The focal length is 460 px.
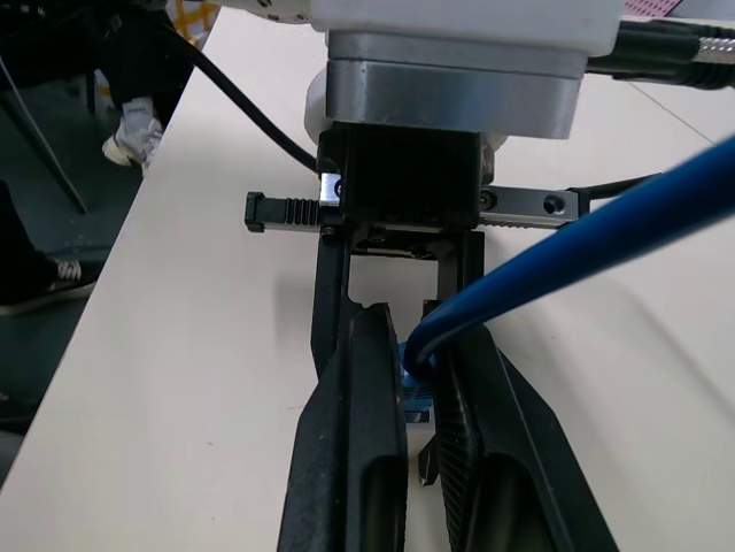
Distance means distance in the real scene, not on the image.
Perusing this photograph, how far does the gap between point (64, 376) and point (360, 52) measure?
16.8 cm

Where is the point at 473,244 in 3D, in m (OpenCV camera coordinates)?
(0.031, -0.009, 0.124)

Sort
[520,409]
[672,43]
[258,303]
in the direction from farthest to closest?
1. [258,303]
2. [672,43]
3. [520,409]

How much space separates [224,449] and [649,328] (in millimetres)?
182

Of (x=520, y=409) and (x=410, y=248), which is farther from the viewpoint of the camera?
(x=410, y=248)

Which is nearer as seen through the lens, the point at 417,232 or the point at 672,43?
the point at 672,43

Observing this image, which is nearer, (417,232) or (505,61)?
(505,61)

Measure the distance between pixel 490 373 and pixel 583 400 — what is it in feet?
0.411

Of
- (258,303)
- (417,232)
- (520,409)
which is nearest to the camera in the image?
(520,409)

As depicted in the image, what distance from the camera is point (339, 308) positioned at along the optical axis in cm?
12.3

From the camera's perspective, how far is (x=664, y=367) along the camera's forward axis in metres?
0.184

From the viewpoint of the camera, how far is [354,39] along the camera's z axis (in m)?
0.071

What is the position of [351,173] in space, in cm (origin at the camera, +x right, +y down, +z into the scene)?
(-0.2, -2.5, 11.1)

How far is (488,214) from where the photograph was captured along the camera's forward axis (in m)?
0.129

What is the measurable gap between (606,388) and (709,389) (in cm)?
4.2

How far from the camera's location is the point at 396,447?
60mm

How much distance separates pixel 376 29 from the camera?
0.225ft

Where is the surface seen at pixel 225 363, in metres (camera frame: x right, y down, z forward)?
(-0.052, 0.034, 0.174)

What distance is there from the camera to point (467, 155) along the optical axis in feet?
0.360

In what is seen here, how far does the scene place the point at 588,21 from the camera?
0.219ft

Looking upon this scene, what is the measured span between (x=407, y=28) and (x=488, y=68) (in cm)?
1.4

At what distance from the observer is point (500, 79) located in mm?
72
